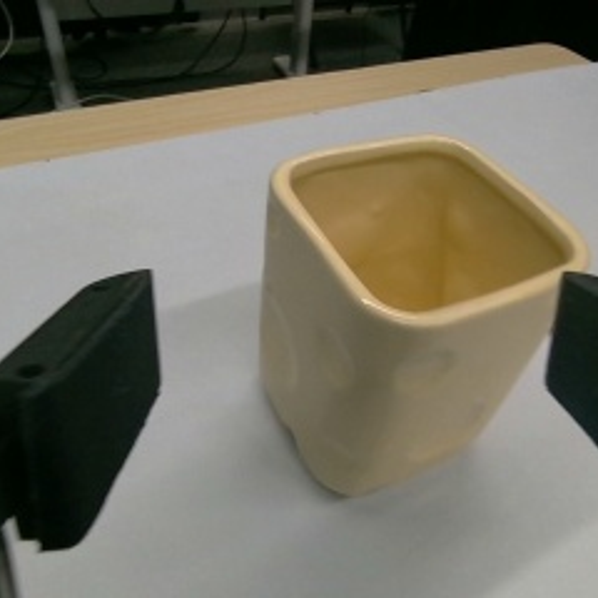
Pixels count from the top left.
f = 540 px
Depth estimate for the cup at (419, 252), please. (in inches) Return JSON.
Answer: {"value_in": 9.0}
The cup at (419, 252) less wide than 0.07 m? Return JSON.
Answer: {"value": false}
